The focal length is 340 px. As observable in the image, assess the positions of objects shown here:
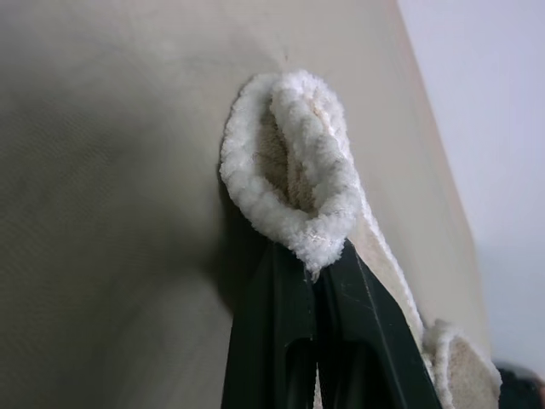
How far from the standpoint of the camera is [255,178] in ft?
0.296

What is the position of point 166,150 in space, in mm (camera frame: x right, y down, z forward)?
(-27, -14, 84)

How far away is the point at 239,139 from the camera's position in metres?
0.097

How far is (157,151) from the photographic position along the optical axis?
8.2cm

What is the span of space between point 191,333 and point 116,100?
0.058m

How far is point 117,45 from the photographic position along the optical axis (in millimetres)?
78

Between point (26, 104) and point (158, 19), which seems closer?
point (26, 104)

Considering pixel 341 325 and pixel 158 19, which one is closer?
pixel 341 325

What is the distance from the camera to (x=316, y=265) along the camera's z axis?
68 millimetres

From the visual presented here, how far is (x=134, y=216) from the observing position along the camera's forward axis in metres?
0.076

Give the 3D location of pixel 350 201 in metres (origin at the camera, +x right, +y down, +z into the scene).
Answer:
(0.018, -0.001, 0.077)

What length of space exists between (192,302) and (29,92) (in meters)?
0.057

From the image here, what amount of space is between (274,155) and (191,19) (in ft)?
0.157

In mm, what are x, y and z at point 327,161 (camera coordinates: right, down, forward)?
(14, -11, 86)

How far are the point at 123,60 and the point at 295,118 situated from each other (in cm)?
4.7

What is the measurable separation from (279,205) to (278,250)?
0.054ft

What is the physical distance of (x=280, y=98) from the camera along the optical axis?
106 millimetres

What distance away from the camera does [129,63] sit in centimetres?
8.0

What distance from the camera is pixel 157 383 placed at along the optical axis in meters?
0.075

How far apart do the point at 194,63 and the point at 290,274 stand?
0.069m
